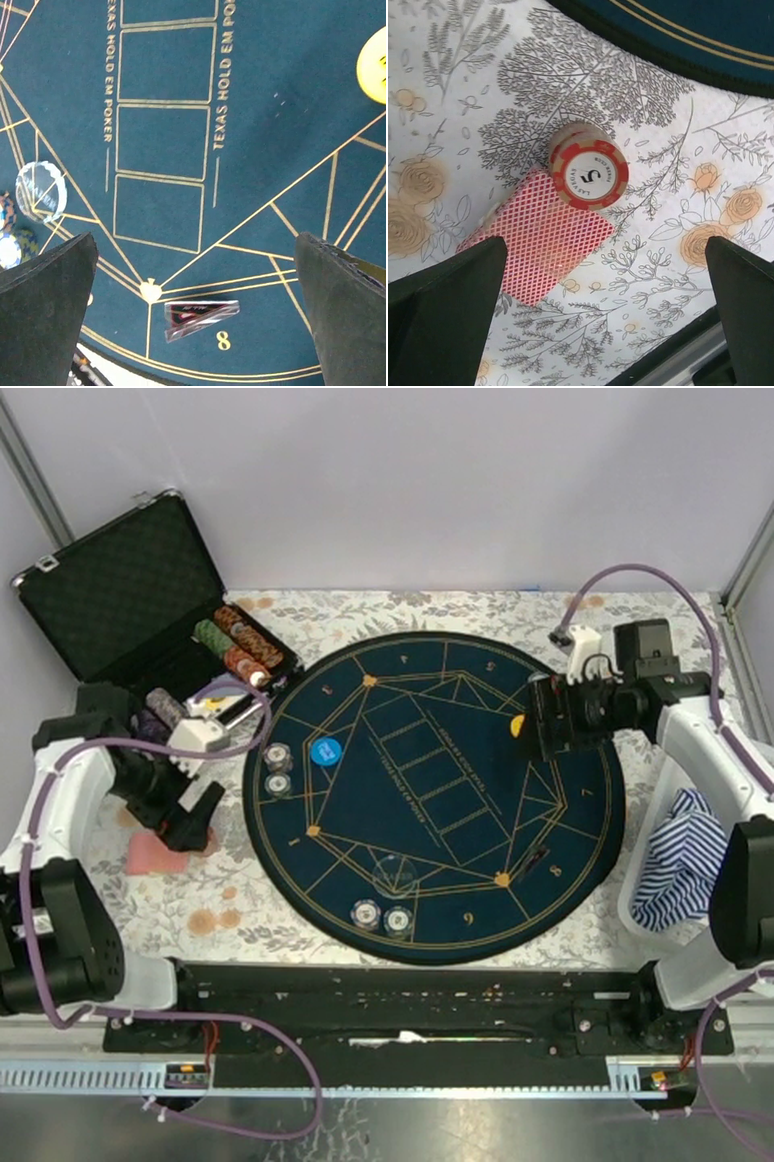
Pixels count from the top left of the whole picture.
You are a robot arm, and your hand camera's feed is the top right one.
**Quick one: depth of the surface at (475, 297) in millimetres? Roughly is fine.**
116 mm

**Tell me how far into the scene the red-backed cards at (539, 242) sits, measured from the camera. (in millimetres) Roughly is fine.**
227 mm

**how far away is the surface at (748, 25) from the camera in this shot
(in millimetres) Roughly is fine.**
189 mm

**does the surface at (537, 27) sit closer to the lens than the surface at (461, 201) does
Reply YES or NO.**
YES

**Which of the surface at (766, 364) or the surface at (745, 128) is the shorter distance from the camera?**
the surface at (766, 364)

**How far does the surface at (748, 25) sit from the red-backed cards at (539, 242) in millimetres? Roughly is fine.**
180 mm

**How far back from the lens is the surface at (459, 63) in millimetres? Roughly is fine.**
202 mm

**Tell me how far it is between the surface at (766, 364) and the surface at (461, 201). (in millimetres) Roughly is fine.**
201 mm

